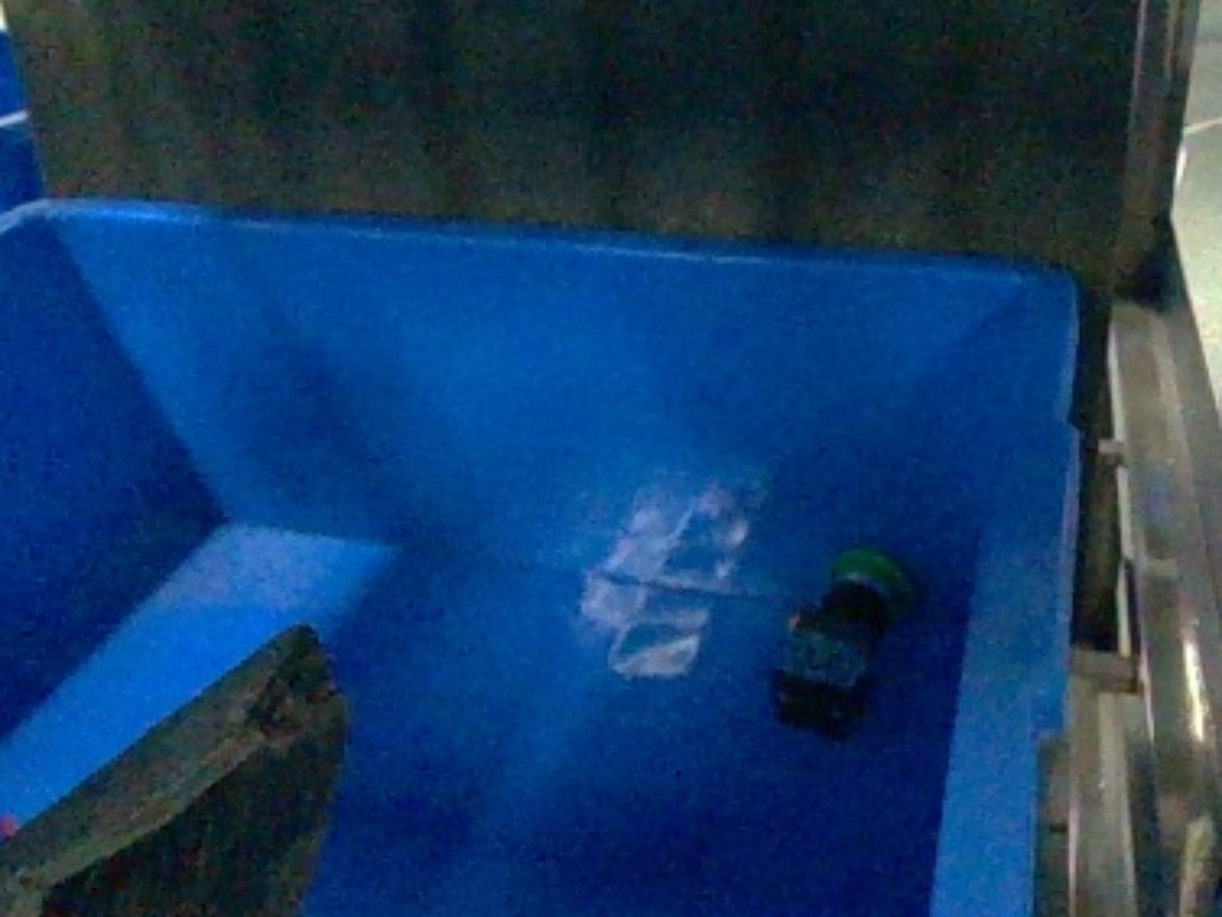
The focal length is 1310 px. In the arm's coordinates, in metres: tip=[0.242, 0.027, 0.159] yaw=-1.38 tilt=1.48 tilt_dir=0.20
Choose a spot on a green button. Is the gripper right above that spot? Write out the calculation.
Green button: at (843, 635)
Where the gripper would land: below the image
Offset right in the image ≈ -0.008 m
Offset up in the image ≈ 0.297 m
Image right, in the arm's axes = (cos(yaw), sin(yaw)) = (cos(-1.38), sin(-1.38)) = (0.190, -0.982)
Image up, in the arm's axes = (-sin(yaw), cos(yaw)) = (0.982, 0.190)
Move = offset right × image right + offset up × image up = -0.008 × (0.190, -0.982) + 0.297 × (0.982, 0.190) = (0.290, 0.064) m
New position = tip + move = (0.242, 0.027) + (0.290, 0.064) = (0.532, 0.091) m
Length of the move = √(0.290² + 0.064²) = 0.297 m
Lined up (within 0.02 m)? 0.297 ≥ 0.02, so no
